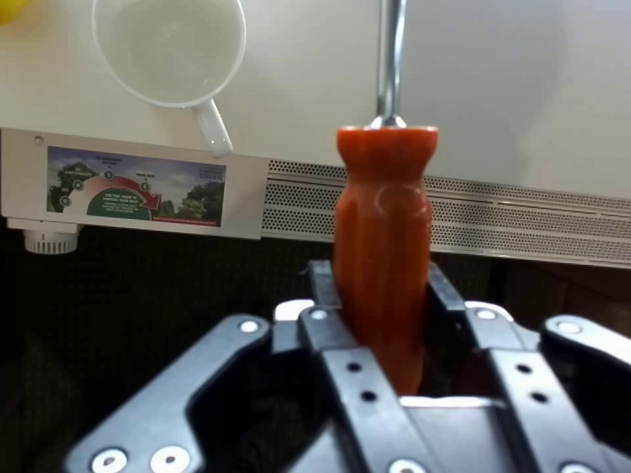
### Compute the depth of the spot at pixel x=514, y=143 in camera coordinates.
Approx. 47.0 cm.

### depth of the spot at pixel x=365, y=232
Approx. 14.0 cm.

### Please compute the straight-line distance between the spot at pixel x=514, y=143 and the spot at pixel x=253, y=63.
Approx. 25.7 cm.

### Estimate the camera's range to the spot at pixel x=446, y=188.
Approx. 64.7 cm.

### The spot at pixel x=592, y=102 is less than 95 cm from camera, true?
Yes.

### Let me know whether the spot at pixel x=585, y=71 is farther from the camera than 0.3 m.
Yes.

